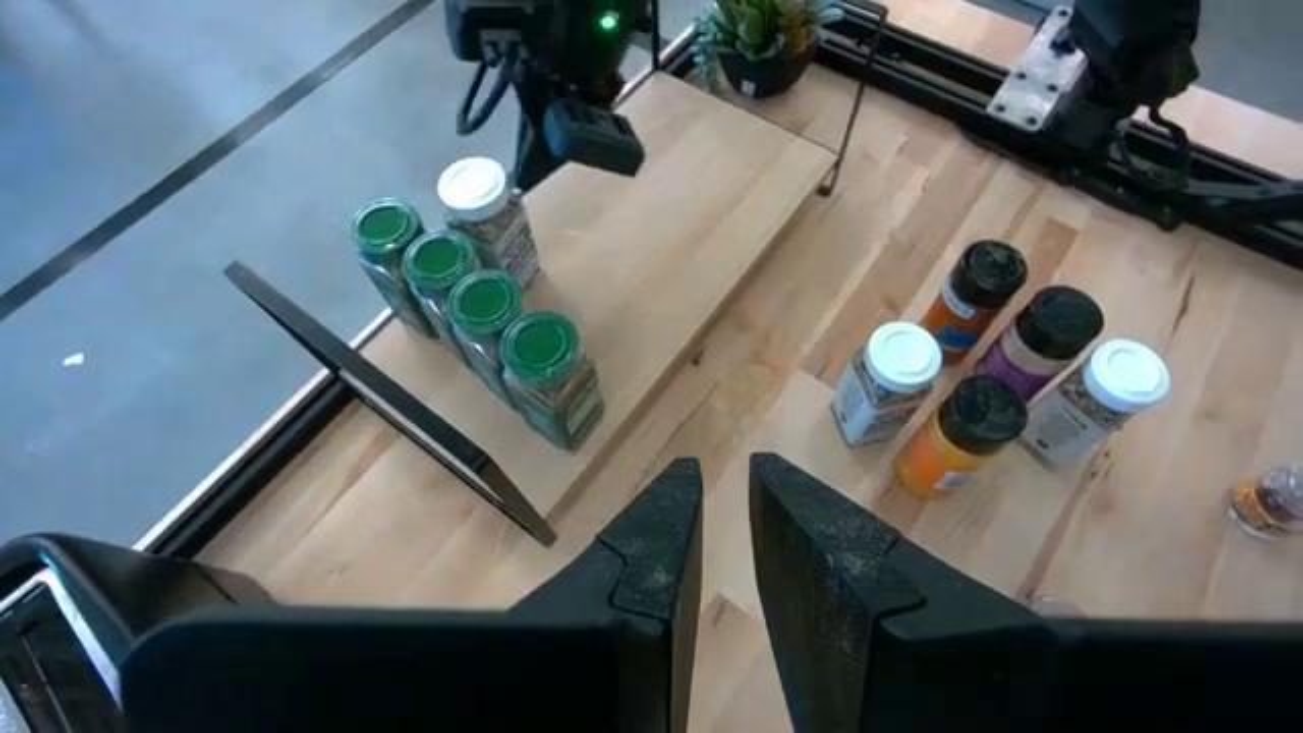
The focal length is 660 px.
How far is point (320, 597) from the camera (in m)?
0.454
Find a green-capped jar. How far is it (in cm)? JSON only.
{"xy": [550, 377], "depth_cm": 36.1}
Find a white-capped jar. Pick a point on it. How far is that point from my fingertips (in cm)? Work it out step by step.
Where the fingertips would meet: at (717, 487), depth ~ 11.0 cm
White-capped jar: at (888, 375), depth ~ 40.5 cm
Ahead = object depth - fingertip depth = 40.5 - 11.0 = 29.5 cm
Right of the fingertips ~ 13.3 cm
Down from the fingertips ~ -1.7 cm
Straight-line distance = sqrt(ahead**2 + right**2 + down**2) = sqrt(29.5**2 + 13.3**2 + (-1.7)**2) = 32.4 cm
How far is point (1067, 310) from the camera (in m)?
0.416
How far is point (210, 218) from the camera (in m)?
1.624
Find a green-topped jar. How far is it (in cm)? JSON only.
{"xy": [387, 227], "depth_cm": 41.2}
